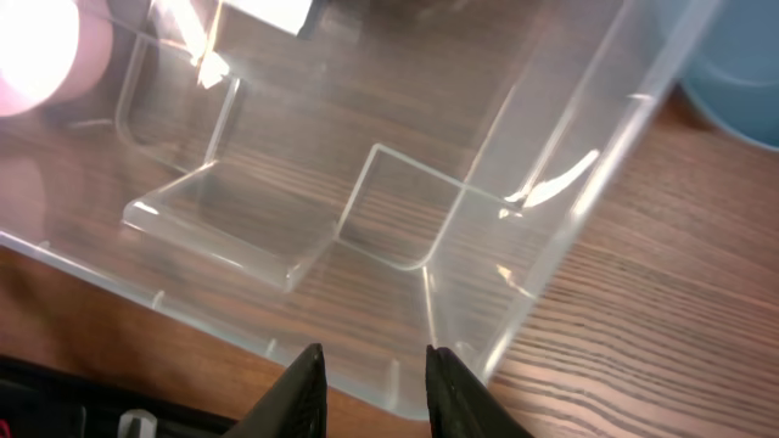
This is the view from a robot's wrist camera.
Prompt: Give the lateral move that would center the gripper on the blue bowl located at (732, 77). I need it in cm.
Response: right 22.6 cm

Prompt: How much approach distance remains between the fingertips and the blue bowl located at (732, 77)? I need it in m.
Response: 0.202 m

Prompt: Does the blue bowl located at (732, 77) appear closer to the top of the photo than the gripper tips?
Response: yes

